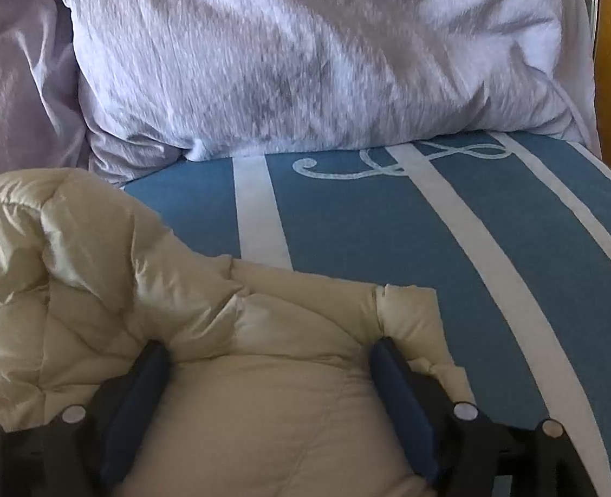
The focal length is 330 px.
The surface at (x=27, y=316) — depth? ~81 millimeters
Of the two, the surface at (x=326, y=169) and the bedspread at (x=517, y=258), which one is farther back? The surface at (x=326, y=169)
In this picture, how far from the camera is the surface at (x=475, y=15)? ~218 millimeters
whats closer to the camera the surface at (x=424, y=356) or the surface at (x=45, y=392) The surface at (x=45, y=392)
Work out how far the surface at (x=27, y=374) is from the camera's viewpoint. ~73 millimeters
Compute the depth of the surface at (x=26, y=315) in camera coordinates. ~81 millimeters
